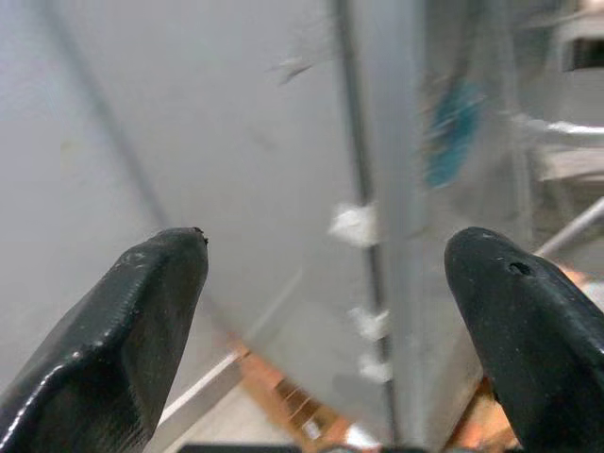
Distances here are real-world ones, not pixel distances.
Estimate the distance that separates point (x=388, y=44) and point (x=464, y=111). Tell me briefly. roughly 3.4 inches
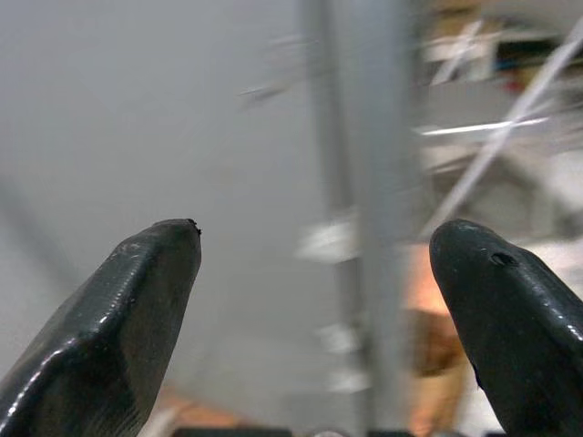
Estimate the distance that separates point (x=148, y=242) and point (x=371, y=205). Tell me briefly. roughly 8.3 inches
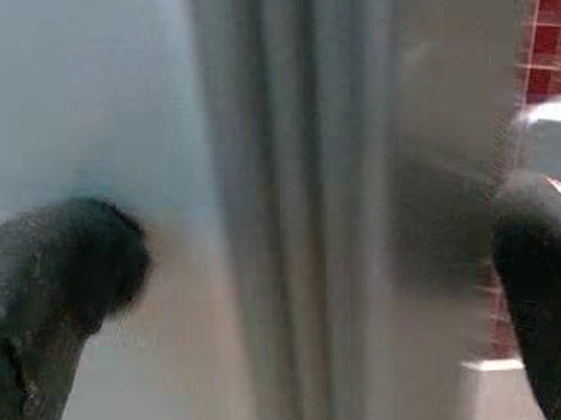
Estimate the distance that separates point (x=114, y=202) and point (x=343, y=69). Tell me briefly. roughly 1.7 inches
